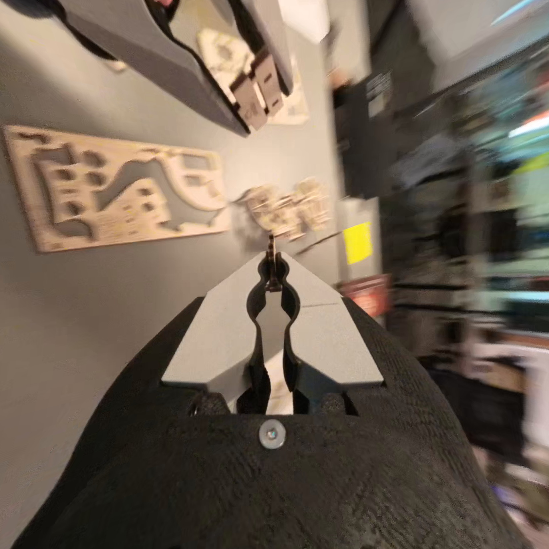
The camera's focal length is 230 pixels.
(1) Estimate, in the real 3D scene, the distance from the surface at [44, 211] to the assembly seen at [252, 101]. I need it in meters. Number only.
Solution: 0.193
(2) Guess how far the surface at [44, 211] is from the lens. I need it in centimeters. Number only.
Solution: 17.6
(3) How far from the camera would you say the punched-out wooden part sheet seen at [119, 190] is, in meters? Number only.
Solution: 0.210
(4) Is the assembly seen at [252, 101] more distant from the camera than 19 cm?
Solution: no
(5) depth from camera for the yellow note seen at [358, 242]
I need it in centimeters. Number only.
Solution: 52.8
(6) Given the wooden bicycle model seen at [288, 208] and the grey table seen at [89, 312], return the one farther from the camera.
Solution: wooden bicycle model
